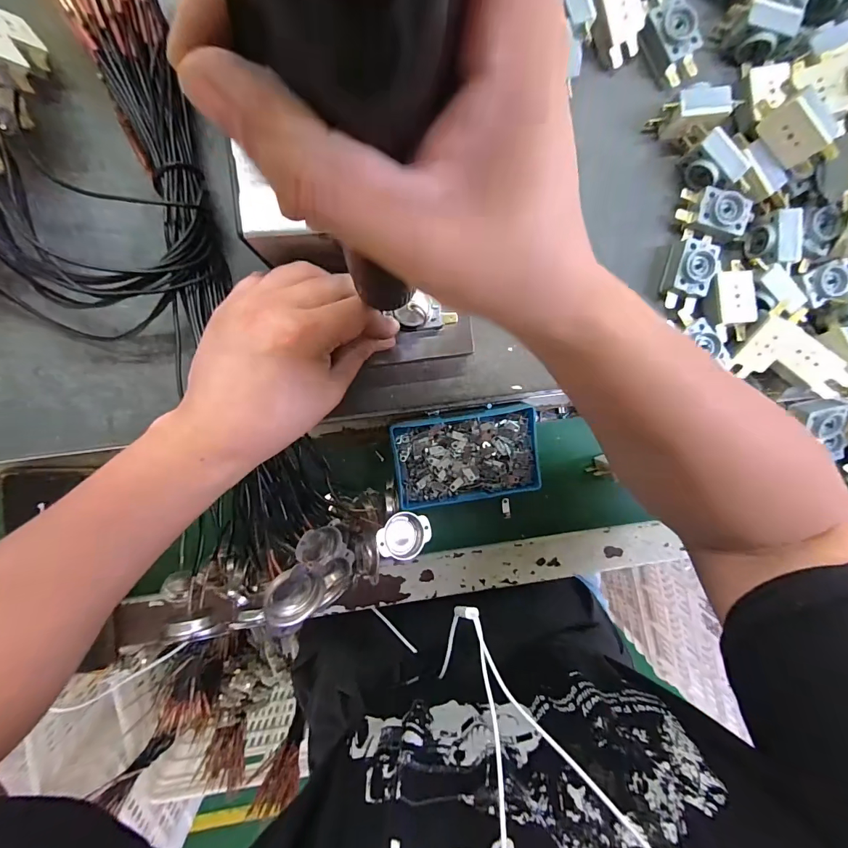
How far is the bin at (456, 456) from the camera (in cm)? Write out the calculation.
Edge pixels: (394, 468), (537, 444)
Physical size ≈ 11.7 cm
Size in pixels = √((537 − 394)² + (468 − 444)²) = 145 px
Focal length ≈ 410 px
Depth = focal length × physical size ÷ size in pixels = 410 × 11.7 ÷ 145 = 33.1 cm
